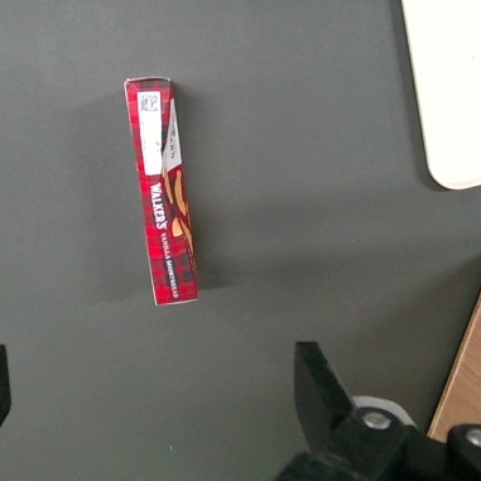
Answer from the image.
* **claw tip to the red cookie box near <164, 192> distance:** 28.2 centimeters.
